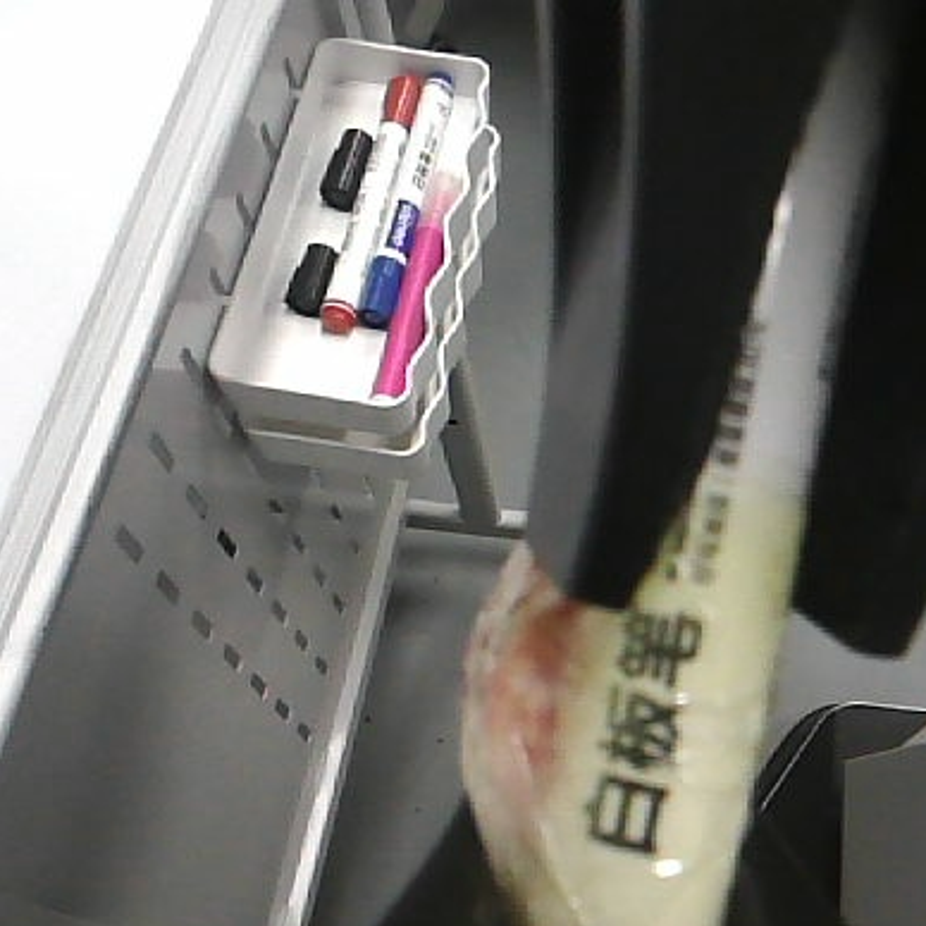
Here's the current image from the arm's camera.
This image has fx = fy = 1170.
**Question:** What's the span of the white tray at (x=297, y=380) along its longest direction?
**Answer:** roughly 212 mm

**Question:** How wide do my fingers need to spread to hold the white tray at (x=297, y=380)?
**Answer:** roughly 105 mm

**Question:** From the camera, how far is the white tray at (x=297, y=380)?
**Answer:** roughly 506 mm

